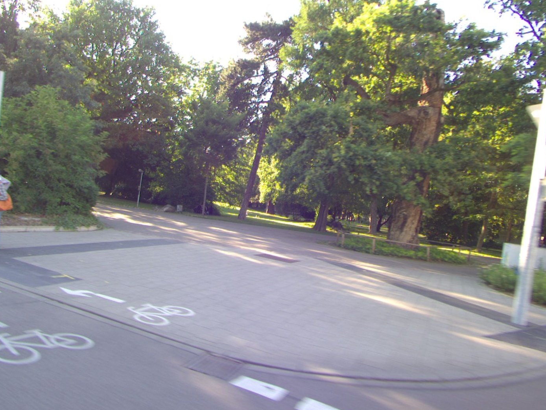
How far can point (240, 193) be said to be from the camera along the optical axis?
164ft

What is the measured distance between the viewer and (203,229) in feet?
62.7

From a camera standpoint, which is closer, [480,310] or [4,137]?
[480,310]

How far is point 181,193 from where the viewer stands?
40.6 metres

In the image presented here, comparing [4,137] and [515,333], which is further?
[4,137]

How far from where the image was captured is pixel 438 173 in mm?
18663

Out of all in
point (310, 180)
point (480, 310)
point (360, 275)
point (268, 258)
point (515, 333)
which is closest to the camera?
point (515, 333)

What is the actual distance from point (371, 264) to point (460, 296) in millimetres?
4618

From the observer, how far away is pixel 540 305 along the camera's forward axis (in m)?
9.96

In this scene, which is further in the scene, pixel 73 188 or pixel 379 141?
pixel 379 141

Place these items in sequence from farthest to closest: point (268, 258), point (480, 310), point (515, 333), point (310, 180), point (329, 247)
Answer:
point (329, 247) > point (310, 180) > point (268, 258) > point (480, 310) > point (515, 333)

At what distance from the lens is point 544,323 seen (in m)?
7.89

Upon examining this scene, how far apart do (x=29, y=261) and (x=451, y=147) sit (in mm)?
18724

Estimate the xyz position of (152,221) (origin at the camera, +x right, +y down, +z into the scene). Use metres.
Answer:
(-6.48, 0.85, 20.45)

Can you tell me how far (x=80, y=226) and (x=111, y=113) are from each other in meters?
28.7

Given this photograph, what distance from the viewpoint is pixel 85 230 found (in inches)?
475

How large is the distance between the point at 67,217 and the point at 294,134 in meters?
11.1

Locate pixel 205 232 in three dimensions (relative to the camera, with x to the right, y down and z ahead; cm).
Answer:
(-317, 121, 1790)

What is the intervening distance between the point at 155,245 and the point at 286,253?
4.75 meters

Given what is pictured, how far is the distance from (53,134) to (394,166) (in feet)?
42.8

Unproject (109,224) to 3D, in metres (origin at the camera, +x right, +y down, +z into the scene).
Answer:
(-6.74, 0.77, 15.61)

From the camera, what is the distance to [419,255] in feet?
62.8

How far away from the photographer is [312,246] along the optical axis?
17.8 meters
